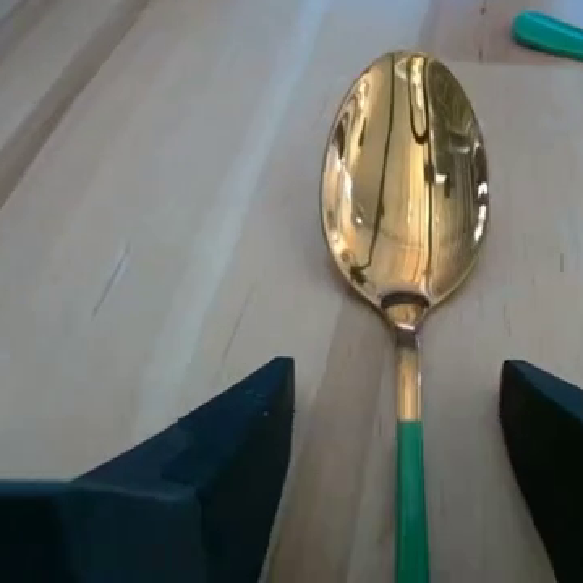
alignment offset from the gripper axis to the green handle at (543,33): Right by 0.054 m and up by 0.079 m
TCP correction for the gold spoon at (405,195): Right by 0.003 m and up by 0.036 m
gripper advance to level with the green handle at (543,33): 0.097 m
